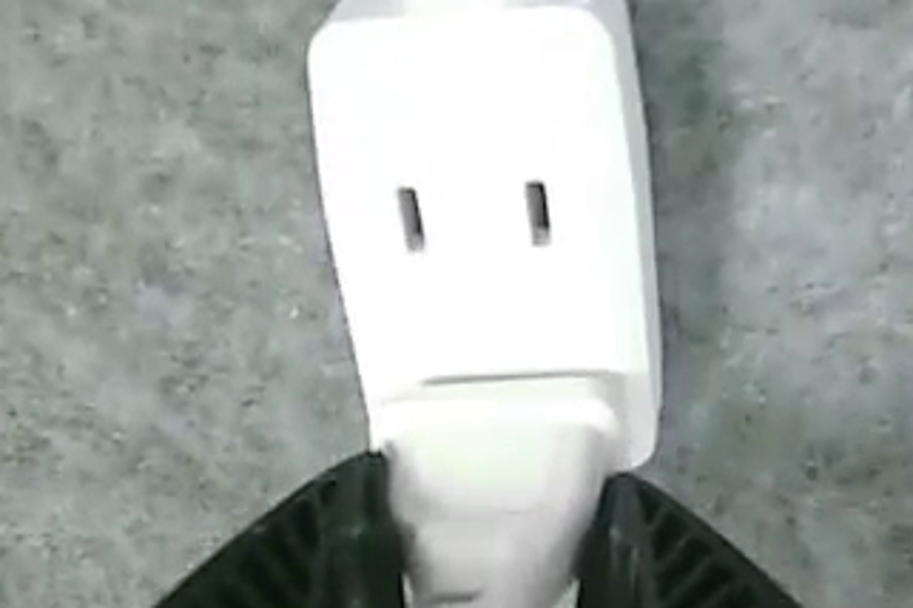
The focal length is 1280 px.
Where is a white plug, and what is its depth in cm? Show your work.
Position in the image: (479, 134)
Edges: (353, 351), (655, 312)
Size in the image = sqrt((655 - 353)**2 + (351 - 312)**2) = 305 px
Physical size ~ 2.8 cm
Distance from the camera = focal length * physical size / size in the image = 1280 * 2.8 / 305 = 11.8 cm
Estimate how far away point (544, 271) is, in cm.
11.4
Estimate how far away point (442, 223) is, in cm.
11.3
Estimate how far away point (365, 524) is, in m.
0.112
